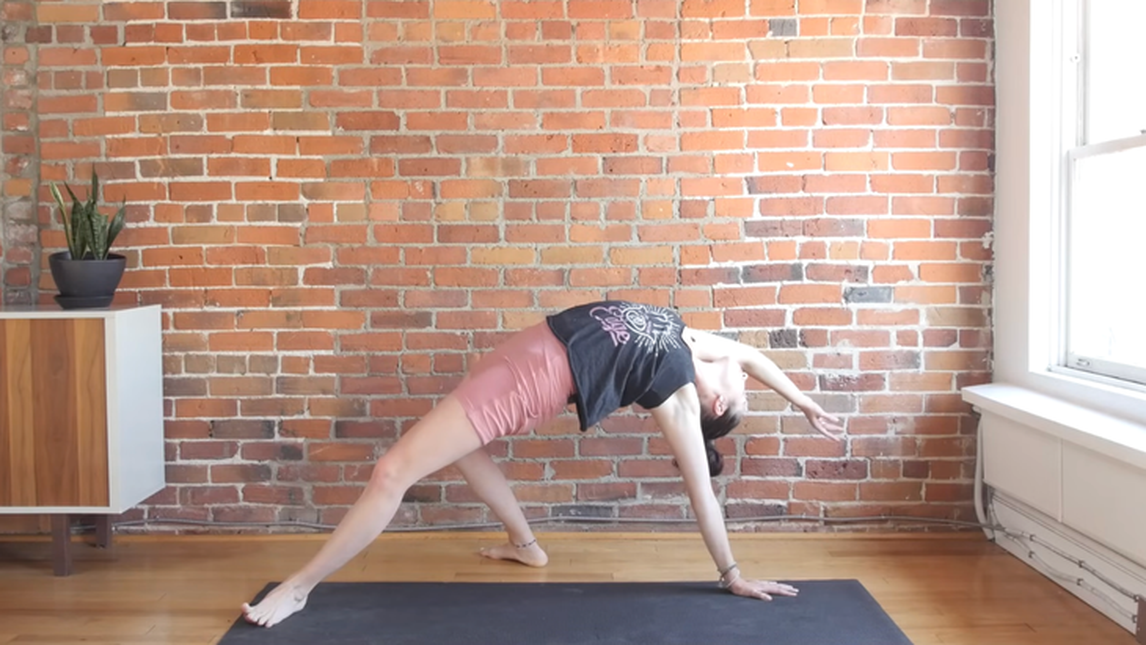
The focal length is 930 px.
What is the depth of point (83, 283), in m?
3.48
